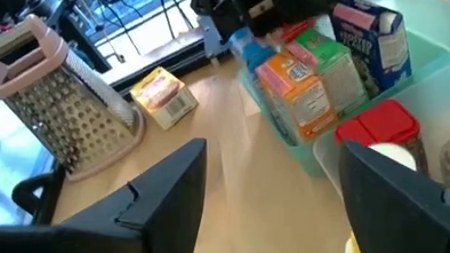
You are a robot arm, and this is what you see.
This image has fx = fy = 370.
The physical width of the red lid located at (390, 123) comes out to 1.5 in.
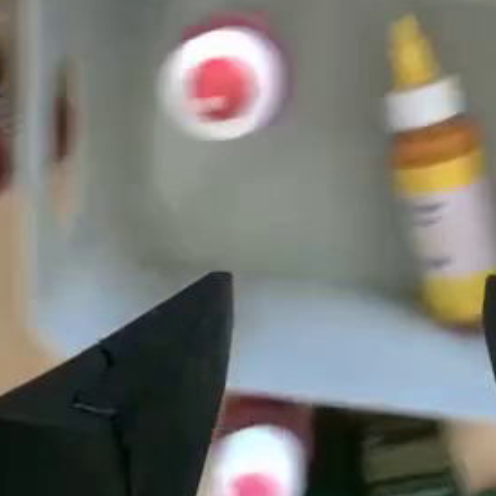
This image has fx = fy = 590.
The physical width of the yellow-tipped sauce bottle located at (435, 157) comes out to 1.3 in.
